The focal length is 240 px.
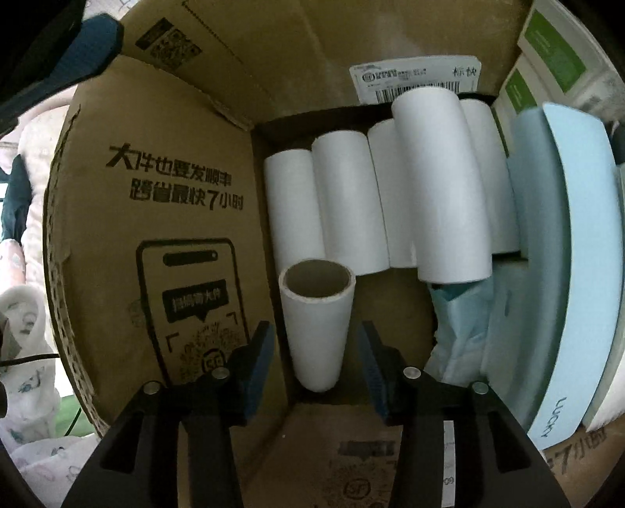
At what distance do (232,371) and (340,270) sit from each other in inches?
3.14

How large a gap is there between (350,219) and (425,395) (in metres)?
0.099

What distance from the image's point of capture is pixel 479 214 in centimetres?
9.2

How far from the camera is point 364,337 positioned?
0.102 meters

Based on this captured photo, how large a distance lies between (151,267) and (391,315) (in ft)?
0.526

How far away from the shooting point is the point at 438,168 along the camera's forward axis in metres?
0.095

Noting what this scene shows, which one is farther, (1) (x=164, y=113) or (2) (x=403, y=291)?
(2) (x=403, y=291)

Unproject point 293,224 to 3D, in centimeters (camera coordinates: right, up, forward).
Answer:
(-1.2, 2.4, 14.7)

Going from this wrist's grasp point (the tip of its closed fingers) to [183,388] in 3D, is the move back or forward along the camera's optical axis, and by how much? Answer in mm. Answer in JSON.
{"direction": "back", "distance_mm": 59}

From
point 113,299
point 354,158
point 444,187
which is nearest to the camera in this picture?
point 113,299

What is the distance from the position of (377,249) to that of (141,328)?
0.412 feet

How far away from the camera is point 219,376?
75 millimetres

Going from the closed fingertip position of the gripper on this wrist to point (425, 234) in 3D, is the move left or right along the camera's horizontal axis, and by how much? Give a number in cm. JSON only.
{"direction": "right", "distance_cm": 5.3}

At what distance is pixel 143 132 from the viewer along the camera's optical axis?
0.249ft

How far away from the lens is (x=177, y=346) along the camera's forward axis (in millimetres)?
91

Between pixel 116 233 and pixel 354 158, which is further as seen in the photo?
pixel 354 158

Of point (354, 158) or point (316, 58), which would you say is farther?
point (354, 158)

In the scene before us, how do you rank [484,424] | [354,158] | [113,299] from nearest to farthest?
1. [484,424]
2. [113,299]
3. [354,158]

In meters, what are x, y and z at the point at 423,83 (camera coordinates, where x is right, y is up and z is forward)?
(0.063, 0.102, 0.098)

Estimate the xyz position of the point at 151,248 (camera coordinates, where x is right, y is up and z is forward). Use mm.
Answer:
(-68, 6, 85)

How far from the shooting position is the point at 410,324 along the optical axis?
169mm

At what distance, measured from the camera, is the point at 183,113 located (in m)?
0.095

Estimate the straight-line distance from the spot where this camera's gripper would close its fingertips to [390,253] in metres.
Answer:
0.061

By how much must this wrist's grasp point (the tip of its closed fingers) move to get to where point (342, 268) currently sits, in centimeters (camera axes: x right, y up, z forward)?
(1.6, 3.3, 0.3)

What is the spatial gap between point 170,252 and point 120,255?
0.082 ft

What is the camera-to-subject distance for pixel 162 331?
0.281 feet

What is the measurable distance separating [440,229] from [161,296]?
0.417 ft
